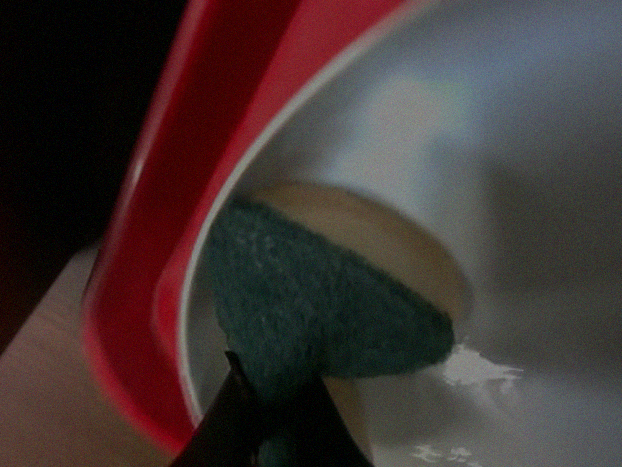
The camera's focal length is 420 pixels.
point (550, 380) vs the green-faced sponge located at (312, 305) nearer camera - The green-faced sponge located at (312, 305)
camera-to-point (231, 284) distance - 75mm
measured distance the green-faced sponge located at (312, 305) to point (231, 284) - 15mm
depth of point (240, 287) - 75mm
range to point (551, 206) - 83mm
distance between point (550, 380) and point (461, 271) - 38mm
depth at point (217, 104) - 82mm
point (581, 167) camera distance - 79mm
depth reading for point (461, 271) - 92mm
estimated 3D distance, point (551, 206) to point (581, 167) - 8mm
